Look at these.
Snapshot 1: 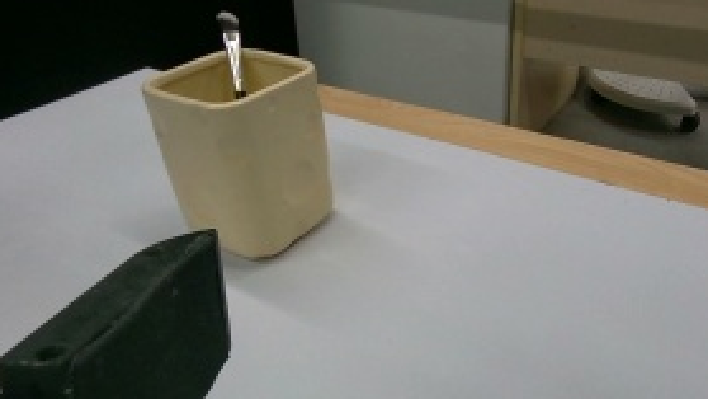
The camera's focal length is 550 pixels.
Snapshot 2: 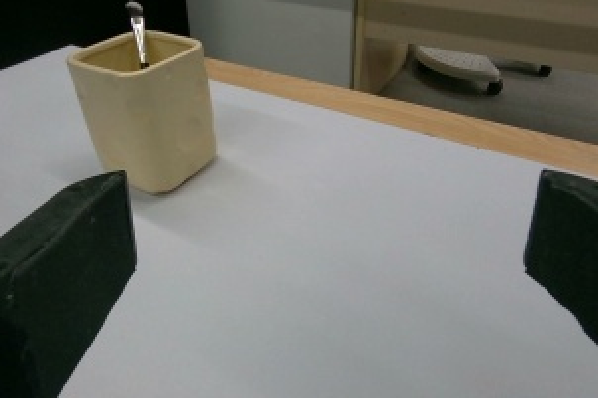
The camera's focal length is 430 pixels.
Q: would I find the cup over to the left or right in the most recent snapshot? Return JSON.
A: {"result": "left"}
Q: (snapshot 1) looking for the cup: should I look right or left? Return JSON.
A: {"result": "left"}
